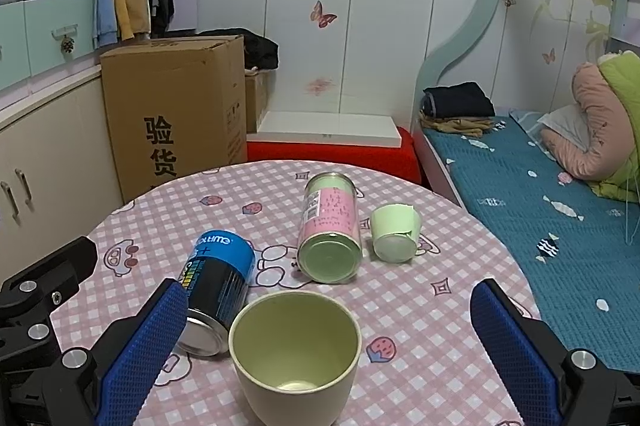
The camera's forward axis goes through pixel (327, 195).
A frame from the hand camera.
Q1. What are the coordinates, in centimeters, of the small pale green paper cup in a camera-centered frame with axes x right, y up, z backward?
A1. (7.1, -5.5, -39.4)

